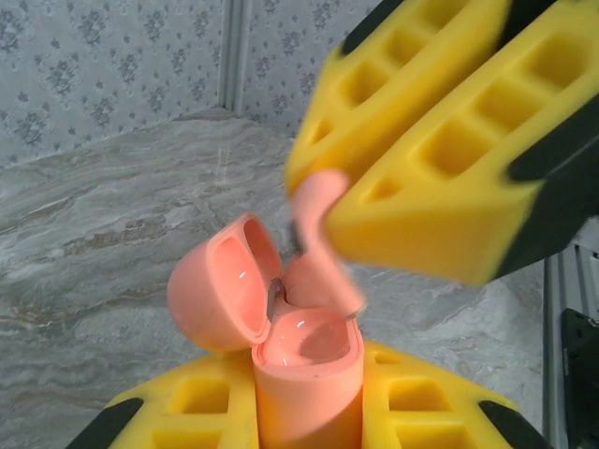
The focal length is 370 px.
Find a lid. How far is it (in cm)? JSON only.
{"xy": [219, 284], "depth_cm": 6.0}
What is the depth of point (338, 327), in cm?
7.7
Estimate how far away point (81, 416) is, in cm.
27.8
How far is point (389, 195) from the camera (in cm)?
7.2
